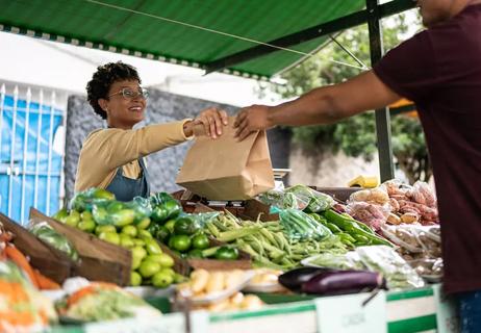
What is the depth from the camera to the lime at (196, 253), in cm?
258.6
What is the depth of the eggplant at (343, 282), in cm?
218.6
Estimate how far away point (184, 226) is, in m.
2.697
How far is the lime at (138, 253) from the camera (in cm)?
232.8
